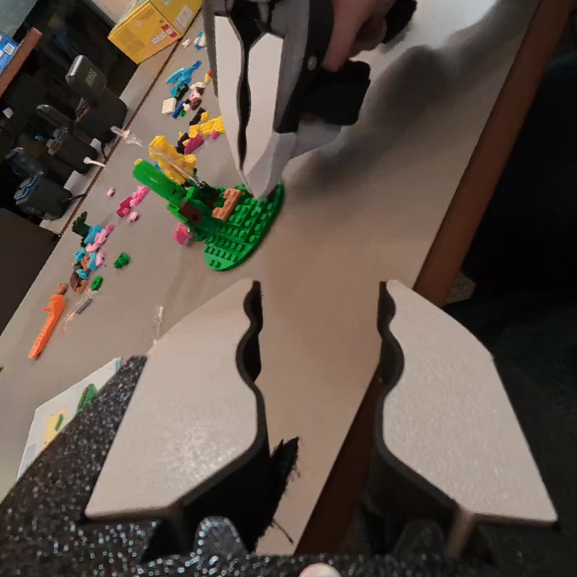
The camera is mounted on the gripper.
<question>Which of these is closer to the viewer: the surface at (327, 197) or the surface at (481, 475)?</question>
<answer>surface at (481, 475)</answer>
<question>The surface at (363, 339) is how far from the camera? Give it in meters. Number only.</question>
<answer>0.174</answer>
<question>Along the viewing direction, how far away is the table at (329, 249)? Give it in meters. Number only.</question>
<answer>0.217</answer>
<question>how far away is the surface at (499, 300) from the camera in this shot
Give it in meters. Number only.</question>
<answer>0.316</answer>
